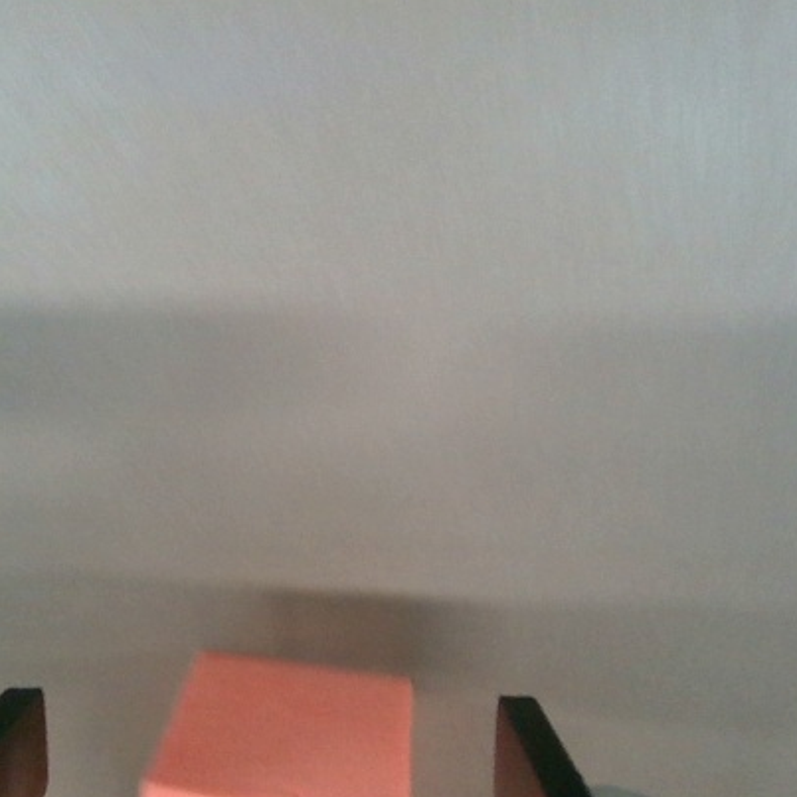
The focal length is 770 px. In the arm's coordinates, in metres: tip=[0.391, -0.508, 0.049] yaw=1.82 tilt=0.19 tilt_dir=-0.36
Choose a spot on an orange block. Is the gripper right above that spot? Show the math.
Orange block: at (275, 792)
Spot straight below the gripper: (305, 617)
Offset right in the image ≈ -0.001 m
Offset up in the image ≈ -0.018 m
Image right, in the arm's axes = (cos(yaw), sin(yaw)) = (cos(1.82), sin(1.82)) = (-0.247, 0.969)
Image up, in the arm's axes = (-sin(yaw), cos(yaw)) = (-0.969, -0.247)
Move = offset right × image right + offset up × image up = -0.001 × (-0.247, 0.969) + (-0.018) × (-0.969, -0.247) = (0.018, 0.003) m
Target = tip + move = (0.391, -0.508) + (0.018, 0.003) = (0.409, -0.505) m
Length of the move = √(0.018² + 0.003²) = 0.018 m
Lined up (within 0.02 m)? 0.018 < 0.02, so yes
